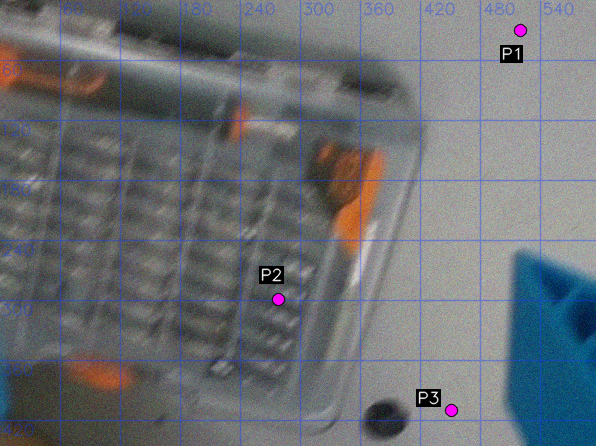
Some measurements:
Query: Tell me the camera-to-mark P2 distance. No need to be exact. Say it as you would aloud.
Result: Four hundred seventy millimetres.
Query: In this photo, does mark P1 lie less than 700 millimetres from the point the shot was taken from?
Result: Yes.
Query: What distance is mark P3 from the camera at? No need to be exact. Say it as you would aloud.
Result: Five hundred sixteen millimetres.
